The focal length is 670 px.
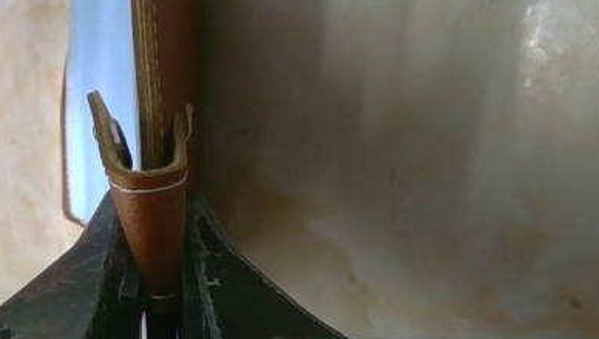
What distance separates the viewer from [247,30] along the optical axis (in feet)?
0.545

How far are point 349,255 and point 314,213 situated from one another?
0.042 ft

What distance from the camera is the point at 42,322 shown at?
0.074m

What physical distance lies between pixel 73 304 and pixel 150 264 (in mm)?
18

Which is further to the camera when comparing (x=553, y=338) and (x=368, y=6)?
(x=368, y=6)

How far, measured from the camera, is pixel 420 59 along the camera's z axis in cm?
12.9

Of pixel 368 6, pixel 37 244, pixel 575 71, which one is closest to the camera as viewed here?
pixel 575 71

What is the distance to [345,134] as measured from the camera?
145 millimetres

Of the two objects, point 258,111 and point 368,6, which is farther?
point 258,111

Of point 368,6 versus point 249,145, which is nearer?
point 368,6

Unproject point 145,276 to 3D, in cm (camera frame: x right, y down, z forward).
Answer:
(-2.1, 1.5, 9.2)

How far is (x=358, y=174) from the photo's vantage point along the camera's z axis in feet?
0.471

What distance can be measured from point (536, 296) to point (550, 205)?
15mm

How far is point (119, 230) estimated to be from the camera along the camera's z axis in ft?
0.362

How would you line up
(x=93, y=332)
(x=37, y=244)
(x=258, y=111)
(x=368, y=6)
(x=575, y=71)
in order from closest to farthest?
(x=93, y=332), (x=575, y=71), (x=368, y=6), (x=258, y=111), (x=37, y=244)

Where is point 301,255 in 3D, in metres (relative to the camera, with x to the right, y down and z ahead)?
(0.000, 0.020, 0.159)

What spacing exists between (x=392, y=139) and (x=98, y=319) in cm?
7.5

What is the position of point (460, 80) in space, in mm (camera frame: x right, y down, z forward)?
(28, -16, 123)

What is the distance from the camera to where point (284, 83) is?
0.158 metres

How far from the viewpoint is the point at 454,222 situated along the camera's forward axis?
127mm

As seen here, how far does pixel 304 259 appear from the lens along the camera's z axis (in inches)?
6.26

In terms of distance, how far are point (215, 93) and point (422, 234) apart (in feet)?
0.238

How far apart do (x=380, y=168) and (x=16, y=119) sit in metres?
0.230
